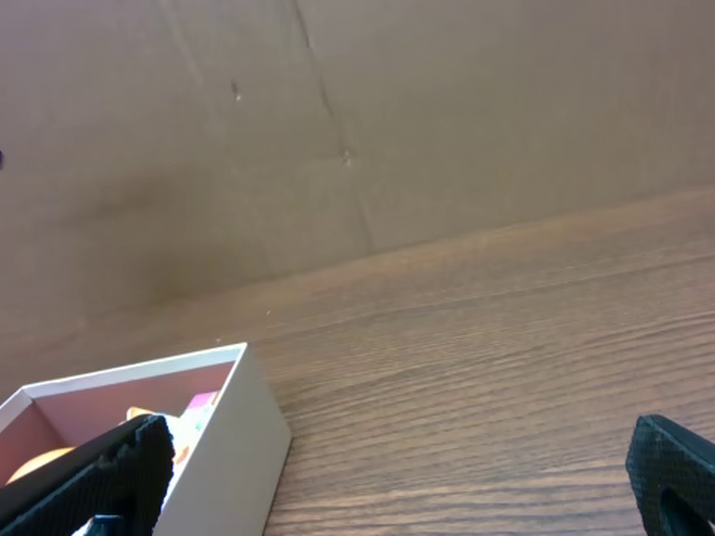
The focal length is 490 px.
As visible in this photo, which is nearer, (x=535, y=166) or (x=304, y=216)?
(x=535, y=166)

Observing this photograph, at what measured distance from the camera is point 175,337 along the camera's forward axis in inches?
23.67

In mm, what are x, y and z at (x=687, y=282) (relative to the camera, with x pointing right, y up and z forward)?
(285, -12, 395)

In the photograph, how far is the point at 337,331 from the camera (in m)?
0.50

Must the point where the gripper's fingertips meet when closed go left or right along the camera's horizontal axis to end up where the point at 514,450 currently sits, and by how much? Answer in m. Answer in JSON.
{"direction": "right", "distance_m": 0.094}

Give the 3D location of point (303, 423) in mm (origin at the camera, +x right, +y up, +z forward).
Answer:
(-43, -125, 391)

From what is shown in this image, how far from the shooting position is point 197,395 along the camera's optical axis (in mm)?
366

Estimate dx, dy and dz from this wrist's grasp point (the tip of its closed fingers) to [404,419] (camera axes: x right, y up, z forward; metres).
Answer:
(0.029, -0.079, 0.266)

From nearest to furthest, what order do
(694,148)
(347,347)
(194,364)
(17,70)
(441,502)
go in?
(441,502) → (194,364) → (347,347) → (694,148) → (17,70)

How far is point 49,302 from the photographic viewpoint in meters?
0.74

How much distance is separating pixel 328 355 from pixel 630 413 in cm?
26.4

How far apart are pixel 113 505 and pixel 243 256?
59.7 cm

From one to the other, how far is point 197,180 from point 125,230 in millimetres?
131

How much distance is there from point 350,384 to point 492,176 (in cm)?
31.4

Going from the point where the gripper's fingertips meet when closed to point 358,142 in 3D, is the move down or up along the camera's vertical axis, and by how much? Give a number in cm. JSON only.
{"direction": "up", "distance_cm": 18.4}

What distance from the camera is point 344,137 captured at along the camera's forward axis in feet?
1.89

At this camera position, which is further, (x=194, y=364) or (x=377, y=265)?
(x=377, y=265)

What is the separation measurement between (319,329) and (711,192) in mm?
467

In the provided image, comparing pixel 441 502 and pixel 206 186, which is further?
pixel 206 186

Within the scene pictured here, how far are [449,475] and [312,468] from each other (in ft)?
0.33

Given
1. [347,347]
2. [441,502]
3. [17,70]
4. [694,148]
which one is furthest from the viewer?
[17,70]

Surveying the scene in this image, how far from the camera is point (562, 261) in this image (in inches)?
19.17

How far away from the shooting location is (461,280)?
515mm

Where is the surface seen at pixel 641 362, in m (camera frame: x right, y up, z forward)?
(0.205, -0.068, 0.333)

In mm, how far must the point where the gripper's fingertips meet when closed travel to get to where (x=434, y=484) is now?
235

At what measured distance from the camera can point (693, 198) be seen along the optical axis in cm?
52.0

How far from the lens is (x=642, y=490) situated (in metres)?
0.09
